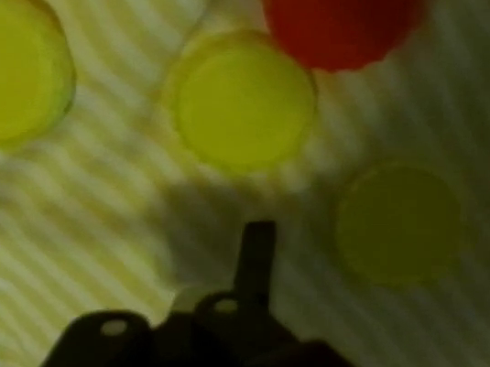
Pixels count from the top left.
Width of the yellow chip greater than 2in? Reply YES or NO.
NO
